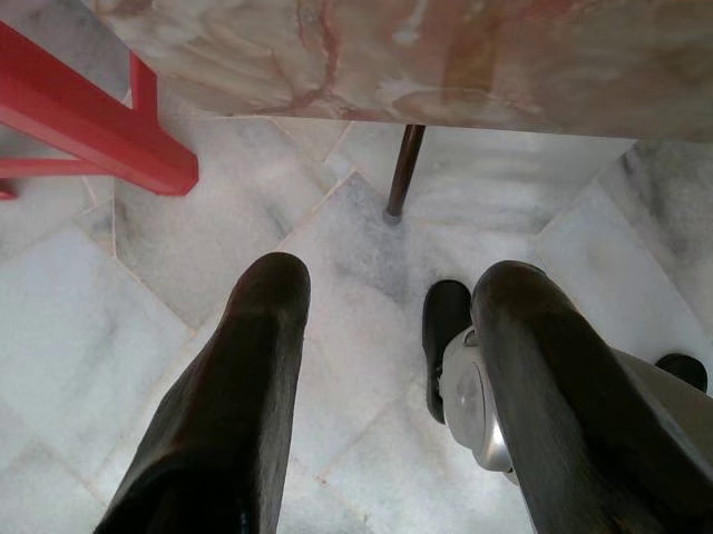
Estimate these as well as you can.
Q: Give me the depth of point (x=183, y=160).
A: approximately 63.5 cm
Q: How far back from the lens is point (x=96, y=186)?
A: approximately 68.5 cm
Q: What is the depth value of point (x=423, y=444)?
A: approximately 63.8 cm
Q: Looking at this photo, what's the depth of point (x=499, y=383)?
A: approximately 9.2 cm
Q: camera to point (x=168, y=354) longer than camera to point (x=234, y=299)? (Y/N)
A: Y
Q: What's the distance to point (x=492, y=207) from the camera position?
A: approximately 64.5 cm
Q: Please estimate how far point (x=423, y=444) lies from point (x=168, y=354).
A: approximately 39.7 cm
